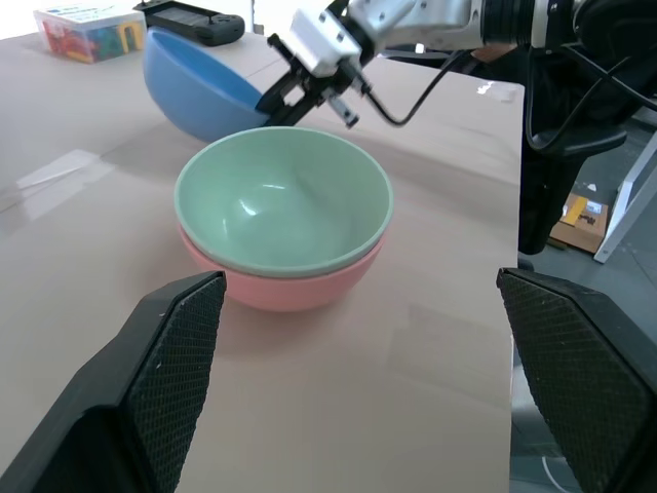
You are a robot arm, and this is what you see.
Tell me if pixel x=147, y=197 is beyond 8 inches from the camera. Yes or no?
Yes
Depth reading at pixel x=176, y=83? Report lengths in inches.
12.6
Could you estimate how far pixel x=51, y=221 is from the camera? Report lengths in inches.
12.3
